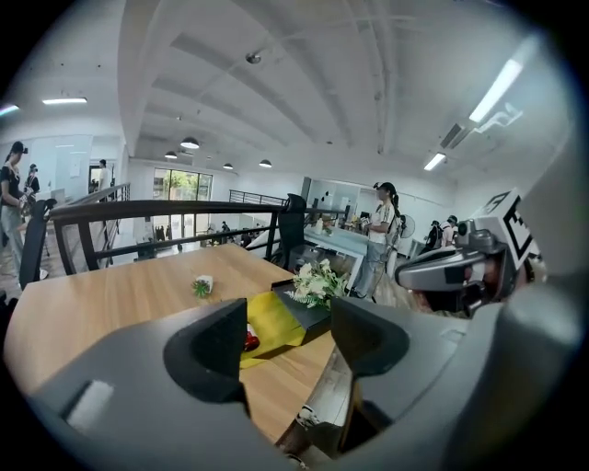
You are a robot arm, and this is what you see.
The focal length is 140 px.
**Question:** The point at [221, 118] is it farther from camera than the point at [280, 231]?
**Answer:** Yes.

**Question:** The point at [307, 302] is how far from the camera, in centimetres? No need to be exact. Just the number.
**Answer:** 37

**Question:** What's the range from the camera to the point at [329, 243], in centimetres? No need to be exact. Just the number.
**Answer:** 141

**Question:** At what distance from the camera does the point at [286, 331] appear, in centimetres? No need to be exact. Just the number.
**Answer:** 34

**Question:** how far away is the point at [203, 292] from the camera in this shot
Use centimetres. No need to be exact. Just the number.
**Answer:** 41

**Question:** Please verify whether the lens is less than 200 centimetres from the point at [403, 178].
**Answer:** No.

